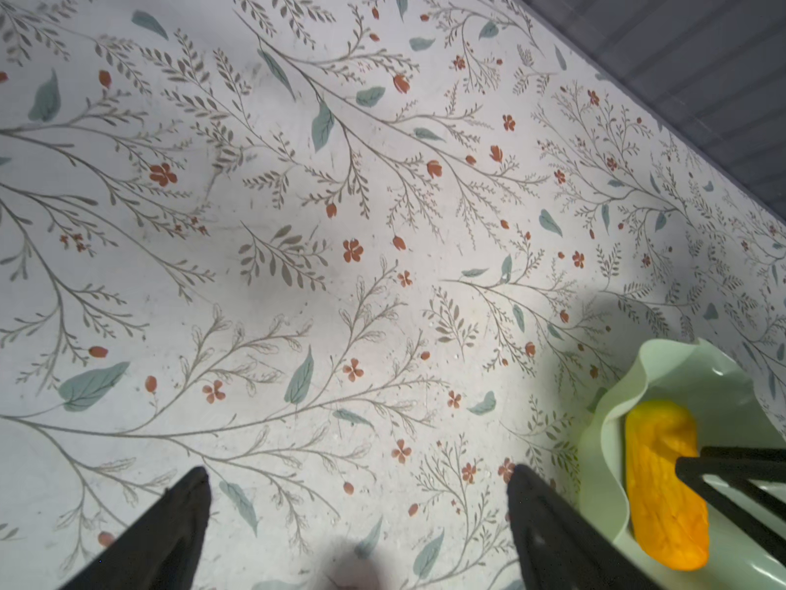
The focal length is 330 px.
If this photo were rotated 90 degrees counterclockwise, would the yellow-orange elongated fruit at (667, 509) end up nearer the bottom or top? Top.
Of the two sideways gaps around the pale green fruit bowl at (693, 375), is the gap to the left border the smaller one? No.
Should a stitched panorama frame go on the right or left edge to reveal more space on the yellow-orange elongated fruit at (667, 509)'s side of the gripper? Right.
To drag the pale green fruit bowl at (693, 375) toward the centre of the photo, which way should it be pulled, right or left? Left.
